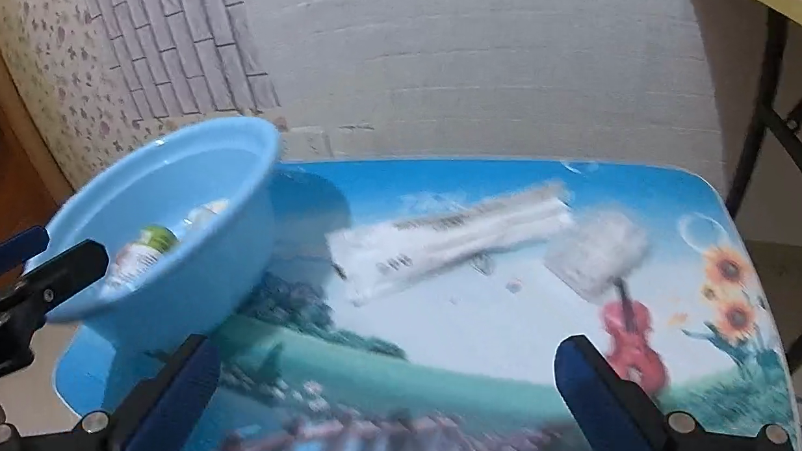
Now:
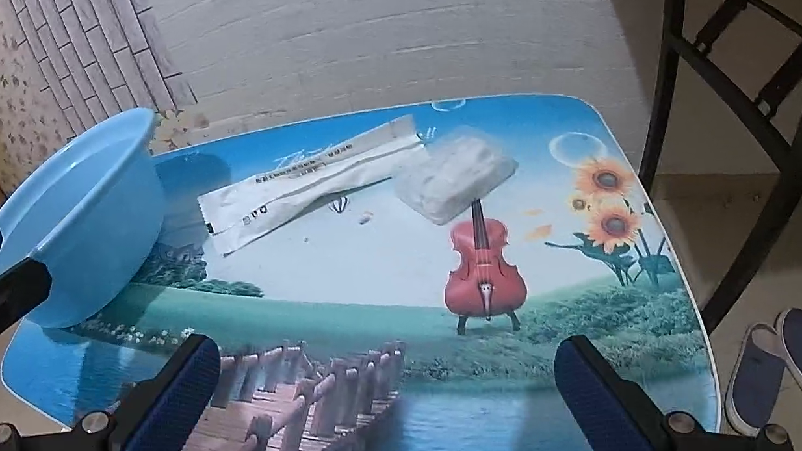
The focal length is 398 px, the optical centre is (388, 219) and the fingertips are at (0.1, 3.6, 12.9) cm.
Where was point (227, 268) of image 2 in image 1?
[359, 319]
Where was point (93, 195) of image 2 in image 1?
[227, 217]
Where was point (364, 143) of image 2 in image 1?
[516, 204]
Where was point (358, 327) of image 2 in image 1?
[509, 404]
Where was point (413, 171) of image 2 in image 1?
[568, 243]
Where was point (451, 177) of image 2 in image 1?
[605, 255]
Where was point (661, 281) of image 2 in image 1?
[770, 375]
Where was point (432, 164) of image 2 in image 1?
[585, 237]
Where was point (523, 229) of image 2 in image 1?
[664, 315]
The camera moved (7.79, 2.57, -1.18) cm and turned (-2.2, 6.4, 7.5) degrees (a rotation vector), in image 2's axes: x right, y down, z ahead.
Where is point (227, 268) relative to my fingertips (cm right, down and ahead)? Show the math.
Match in image 1: (359, 319)
Lens distortion: too large to triangulate
Depth by eye ≈ 27.7 cm
Right of the camera ≈ -11.9 cm
Down from the camera ≈ 3.7 cm
Offset = (right, down, depth) - fingertips = (-11.9, 3.7, 27.7) - (0.1, 3.6, 12.9) = (-12.0, 0.1, 14.8) cm
If I closed now, would that point be between the fingertips? no
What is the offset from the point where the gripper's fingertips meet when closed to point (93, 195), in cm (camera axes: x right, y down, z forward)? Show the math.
Match in image 1: (227, 217)
Lens distortion: too large to triangulate
Depth by eye ≈ 21.2 cm
Right of the camera ≈ -19.7 cm
Down from the camera ≈ -1.6 cm
Offset = (right, down, depth) - fingertips = (-19.7, -1.6, 21.2) - (0.1, 3.6, 12.9) = (-19.8, -5.2, 8.3) cm
If I closed now, would that point be between the fingertips? no
